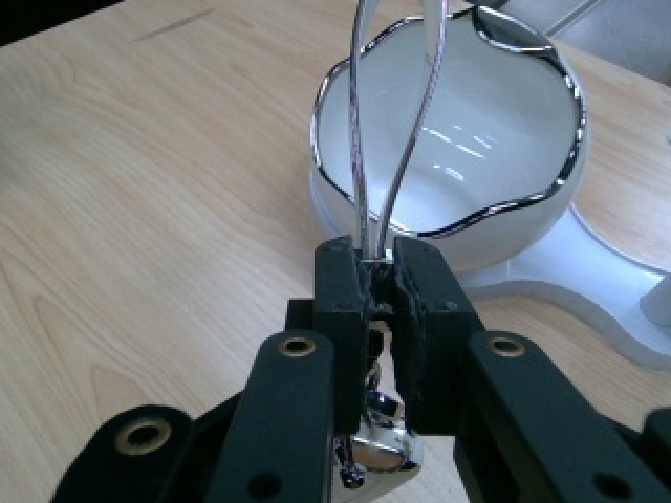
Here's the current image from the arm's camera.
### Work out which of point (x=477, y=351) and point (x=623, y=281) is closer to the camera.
Point (x=477, y=351) is closer to the camera.

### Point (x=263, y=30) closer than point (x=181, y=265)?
nope

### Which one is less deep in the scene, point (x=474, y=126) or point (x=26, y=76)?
Point (x=474, y=126) is the nearer one.

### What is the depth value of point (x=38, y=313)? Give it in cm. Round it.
It's roughly 25 cm from the lens.

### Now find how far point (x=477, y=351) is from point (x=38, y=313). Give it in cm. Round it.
Just about 25 cm.

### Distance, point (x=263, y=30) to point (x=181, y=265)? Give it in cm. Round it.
Looks like 27 cm.

